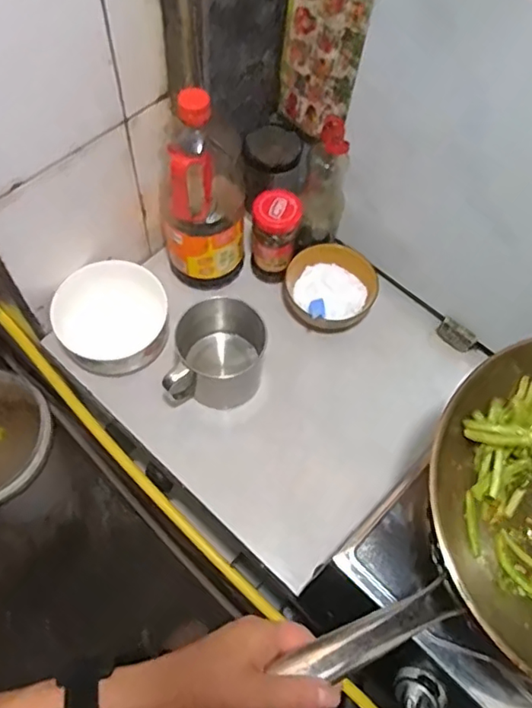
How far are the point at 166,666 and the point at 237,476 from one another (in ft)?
1.310

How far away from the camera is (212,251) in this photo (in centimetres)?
75.7

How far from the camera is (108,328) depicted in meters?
0.716

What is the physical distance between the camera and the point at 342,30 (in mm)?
664

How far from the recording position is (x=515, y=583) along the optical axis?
0.530m

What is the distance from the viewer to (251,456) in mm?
764

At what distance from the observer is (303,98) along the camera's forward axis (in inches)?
30.08

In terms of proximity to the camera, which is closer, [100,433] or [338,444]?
[338,444]

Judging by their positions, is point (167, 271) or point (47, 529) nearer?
point (167, 271)

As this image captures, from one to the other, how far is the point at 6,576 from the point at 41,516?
0.168m

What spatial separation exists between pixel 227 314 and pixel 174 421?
173 mm

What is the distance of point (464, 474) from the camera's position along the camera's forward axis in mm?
559

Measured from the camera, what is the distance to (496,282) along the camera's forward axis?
0.779m

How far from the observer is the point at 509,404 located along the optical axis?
56.1cm

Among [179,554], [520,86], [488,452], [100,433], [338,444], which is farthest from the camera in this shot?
[179,554]

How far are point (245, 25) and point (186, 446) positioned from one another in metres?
0.533

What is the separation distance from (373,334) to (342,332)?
0.045 metres

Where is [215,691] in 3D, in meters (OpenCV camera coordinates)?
(-0.032, 0.213, 0.356)

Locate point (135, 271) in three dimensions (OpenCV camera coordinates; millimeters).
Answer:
(-170, -107, 742)

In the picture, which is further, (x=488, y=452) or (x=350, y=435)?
(x=350, y=435)

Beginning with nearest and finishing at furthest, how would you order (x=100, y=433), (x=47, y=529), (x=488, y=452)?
1. (x=488, y=452)
2. (x=100, y=433)
3. (x=47, y=529)

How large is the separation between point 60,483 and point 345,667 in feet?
3.681

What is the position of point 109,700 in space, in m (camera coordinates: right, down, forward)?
(-0.094, 0.208, 0.337)
